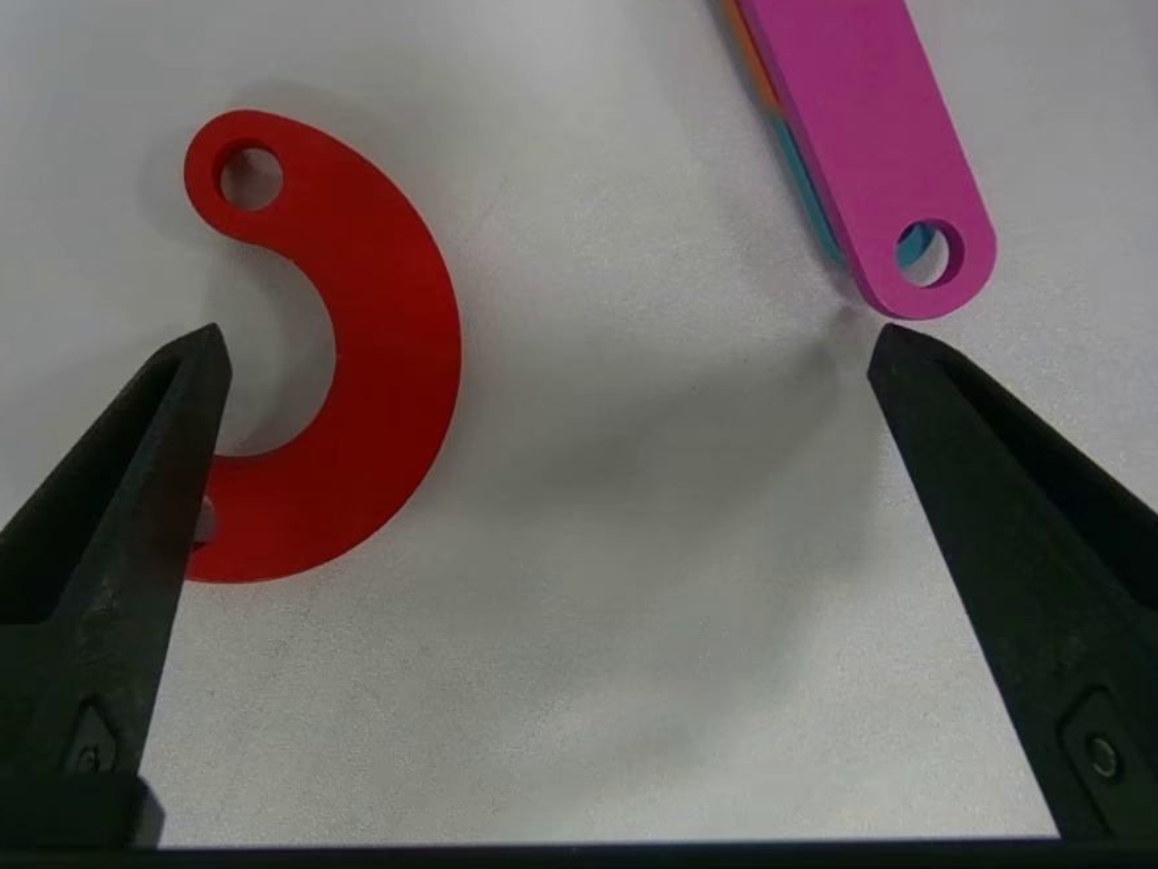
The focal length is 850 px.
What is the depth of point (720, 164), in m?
0.127
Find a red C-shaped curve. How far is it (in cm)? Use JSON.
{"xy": [373, 342], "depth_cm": 12.4}
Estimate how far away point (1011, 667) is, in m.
0.090
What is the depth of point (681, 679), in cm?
13.3
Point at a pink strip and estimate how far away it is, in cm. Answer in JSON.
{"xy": [862, 120], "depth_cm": 11.8}
